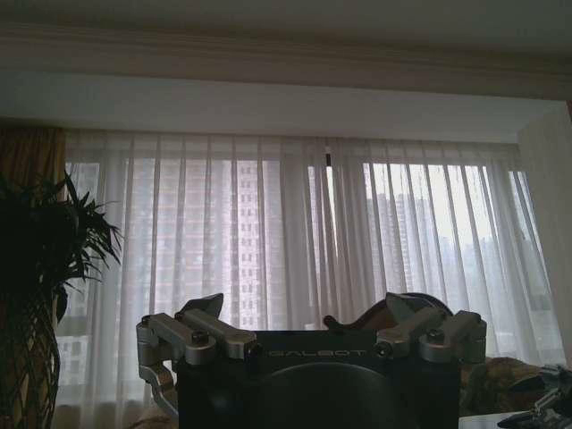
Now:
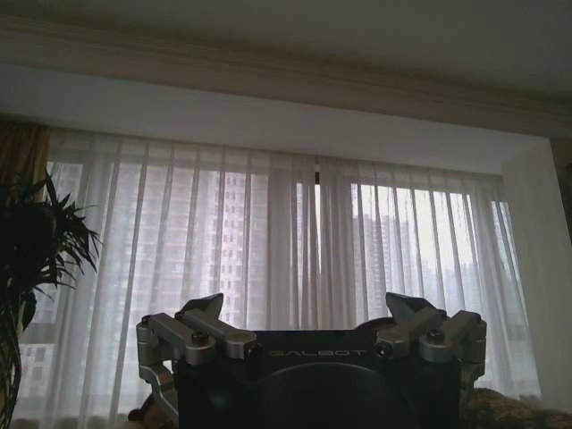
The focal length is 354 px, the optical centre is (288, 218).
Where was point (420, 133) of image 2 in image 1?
[430, 107]
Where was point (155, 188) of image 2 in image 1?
[170, 181]
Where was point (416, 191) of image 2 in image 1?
[430, 166]
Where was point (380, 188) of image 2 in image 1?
[392, 165]
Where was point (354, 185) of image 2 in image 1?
[366, 164]
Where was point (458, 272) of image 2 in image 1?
[476, 245]
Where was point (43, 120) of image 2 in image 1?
[58, 122]
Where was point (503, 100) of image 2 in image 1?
[515, 66]
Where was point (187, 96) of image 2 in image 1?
[193, 88]
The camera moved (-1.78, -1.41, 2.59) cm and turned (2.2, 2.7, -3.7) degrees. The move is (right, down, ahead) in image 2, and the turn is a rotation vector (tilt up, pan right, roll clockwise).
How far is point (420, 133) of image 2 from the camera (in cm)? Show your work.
Match in image 1: (430, 107)
Lens distortion: small
Without the rotation = (430, 107) rotated by (-2.2, -2.7, 3.7) degrees = (416, 132)
Disparity in x = 416 - 420 = -4 px, too small to triangulate
Depth by eye ≈ 230.7 cm
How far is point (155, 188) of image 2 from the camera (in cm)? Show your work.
Match in image 1: (170, 181)
Lens distortion: small
Without the rotation = (170, 181) rotated by (-2.2, -2.7, 3.7) degrees = (154, 186)
Disparity in y = 186 - 188 = -2 px, too small to triangulate
Depth by eye ≈ 255.4 cm
